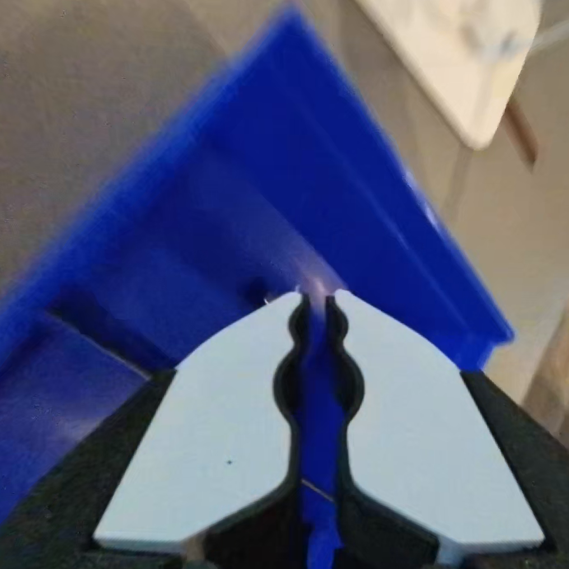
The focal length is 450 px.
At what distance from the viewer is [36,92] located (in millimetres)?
235

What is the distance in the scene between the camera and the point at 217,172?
278mm

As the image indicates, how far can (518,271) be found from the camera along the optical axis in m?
0.444

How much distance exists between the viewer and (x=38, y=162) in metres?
0.236

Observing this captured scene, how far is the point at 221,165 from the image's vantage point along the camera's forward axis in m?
0.279

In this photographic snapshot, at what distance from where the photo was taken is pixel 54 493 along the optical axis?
2.72 inches

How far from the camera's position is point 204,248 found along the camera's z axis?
27.5 cm
